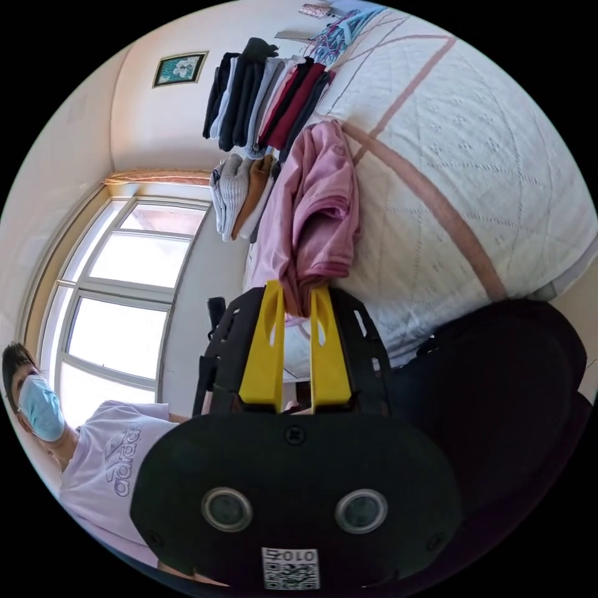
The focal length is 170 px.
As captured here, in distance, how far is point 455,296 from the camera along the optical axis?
8.7cm

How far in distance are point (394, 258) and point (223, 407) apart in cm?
12.6

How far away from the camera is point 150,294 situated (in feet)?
3.98

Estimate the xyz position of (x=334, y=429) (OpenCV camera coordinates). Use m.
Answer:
(0.011, 0.038, 0.046)

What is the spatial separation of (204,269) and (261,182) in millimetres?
1017

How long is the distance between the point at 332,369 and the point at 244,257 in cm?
153.8

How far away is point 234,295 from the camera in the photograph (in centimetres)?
130.7

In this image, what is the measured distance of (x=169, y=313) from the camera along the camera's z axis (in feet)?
3.56

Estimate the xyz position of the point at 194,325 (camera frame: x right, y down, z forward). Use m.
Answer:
(-0.748, 0.132, 1.122)

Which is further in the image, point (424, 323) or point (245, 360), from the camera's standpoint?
point (424, 323)

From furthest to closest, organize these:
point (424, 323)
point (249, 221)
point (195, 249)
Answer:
point (195, 249) → point (249, 221) → point (424, 323)

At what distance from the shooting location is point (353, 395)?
0.06 metres

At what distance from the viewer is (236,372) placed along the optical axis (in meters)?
0.07

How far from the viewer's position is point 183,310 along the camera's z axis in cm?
113.0

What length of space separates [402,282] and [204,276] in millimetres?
1456

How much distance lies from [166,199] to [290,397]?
2735 mm

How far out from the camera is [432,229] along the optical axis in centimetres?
7.7

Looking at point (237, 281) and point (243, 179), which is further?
point (237, 281)

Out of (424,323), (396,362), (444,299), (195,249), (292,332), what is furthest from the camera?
(195,249)

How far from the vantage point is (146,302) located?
1.18m

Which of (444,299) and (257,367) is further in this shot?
(444,299)

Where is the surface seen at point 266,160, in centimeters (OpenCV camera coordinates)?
(-13.4, -60.0, 56.2)

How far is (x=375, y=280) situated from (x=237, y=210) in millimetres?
686
